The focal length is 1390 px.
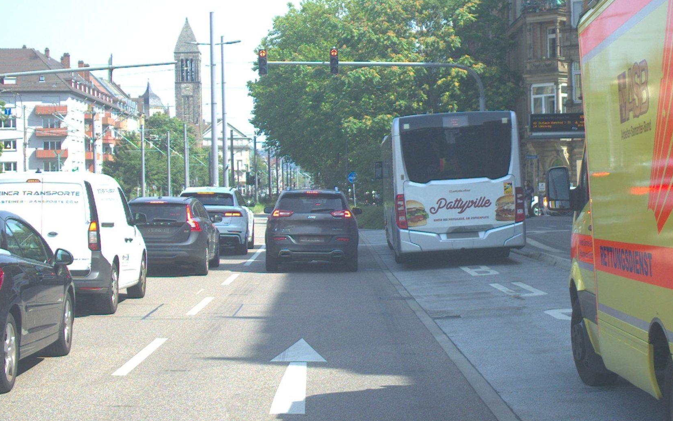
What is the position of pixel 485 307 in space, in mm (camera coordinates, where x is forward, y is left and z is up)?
(18314, -1965, -1267)

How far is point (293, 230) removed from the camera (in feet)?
87.9

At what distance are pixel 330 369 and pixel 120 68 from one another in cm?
3309

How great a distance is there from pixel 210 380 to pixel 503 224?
16067 mm

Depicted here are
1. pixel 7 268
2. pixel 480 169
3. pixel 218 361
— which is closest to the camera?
pixel 7 268

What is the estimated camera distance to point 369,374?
38.9 ft

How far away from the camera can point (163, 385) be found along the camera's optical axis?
11.1 metres

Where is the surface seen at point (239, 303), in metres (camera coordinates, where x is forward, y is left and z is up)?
(19.47, 1.36, -1.30)

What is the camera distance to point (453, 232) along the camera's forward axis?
2694 centimetres

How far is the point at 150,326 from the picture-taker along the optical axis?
16.1 meters

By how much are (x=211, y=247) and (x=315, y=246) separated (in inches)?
90.5

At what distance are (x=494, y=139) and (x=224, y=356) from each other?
48.0 feet

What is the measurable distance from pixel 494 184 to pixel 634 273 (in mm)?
18988

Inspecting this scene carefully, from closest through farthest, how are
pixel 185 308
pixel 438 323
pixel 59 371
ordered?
pixel 59 371, pixel 438 323, pixel 185 308

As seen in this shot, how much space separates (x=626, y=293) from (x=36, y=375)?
5.45 metres

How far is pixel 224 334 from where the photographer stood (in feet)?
49.9

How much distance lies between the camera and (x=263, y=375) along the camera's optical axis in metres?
11.7

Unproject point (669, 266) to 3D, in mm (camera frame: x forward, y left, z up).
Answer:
(7006, -1678, -280)

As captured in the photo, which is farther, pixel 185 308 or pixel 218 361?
pixel 185 308

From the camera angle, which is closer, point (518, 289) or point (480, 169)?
point (518, 289)

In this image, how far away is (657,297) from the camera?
7295mm

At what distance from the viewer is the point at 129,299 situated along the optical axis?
1790 centimetres
